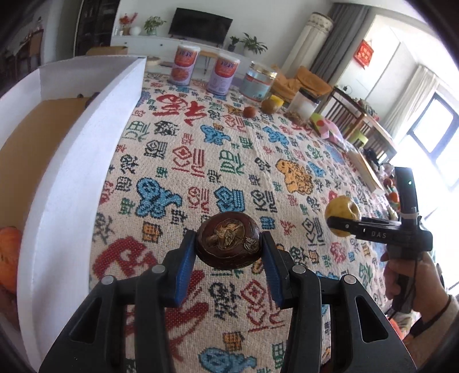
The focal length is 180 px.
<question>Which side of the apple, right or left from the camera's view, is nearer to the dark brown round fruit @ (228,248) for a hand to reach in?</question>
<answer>Left</answer>
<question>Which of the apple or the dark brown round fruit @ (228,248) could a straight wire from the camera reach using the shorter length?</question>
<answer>The dark brown round fruit</answer>
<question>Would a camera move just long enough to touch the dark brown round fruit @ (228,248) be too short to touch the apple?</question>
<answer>Yes</answer>
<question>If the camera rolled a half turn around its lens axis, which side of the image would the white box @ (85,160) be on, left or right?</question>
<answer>Right</answer>
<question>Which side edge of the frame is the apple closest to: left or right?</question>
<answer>Right</answer>
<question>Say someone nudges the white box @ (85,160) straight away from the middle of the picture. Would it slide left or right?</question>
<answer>Left</answer>
